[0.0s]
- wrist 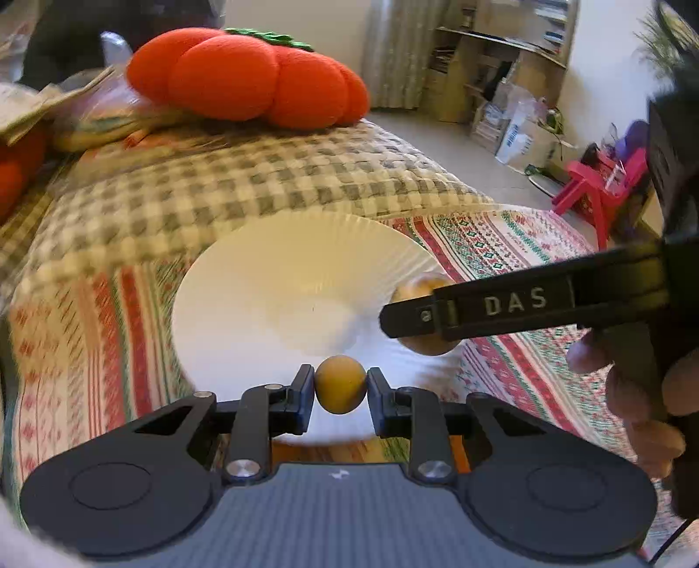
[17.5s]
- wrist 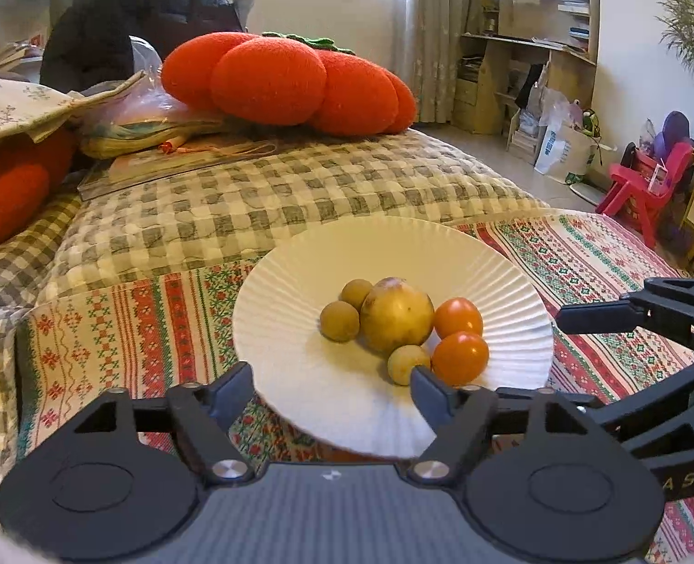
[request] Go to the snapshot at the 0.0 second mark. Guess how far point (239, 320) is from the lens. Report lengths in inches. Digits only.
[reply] 9.5
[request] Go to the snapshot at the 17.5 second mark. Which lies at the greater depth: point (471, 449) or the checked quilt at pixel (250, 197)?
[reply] checked quilt at pixel (250, 197)
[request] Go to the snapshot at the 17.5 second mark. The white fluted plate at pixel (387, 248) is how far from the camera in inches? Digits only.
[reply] 11.4
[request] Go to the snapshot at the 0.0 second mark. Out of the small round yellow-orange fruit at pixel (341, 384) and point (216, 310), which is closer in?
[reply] small round yellow-orange fruit at pixel (341, 384)
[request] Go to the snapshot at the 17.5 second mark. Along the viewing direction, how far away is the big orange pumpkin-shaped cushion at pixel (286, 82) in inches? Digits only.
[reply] 12.6
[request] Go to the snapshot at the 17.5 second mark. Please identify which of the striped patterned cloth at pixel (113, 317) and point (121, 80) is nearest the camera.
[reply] striped patterned cloth at pixel (113, 317)
